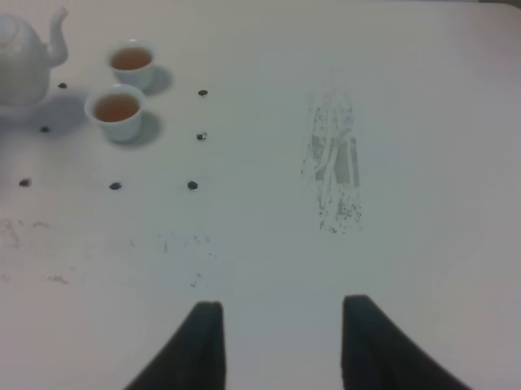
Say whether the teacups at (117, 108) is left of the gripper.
Yes.
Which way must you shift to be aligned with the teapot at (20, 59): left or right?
left
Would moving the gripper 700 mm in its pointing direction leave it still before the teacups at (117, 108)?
No.
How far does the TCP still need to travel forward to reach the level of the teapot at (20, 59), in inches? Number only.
14.6
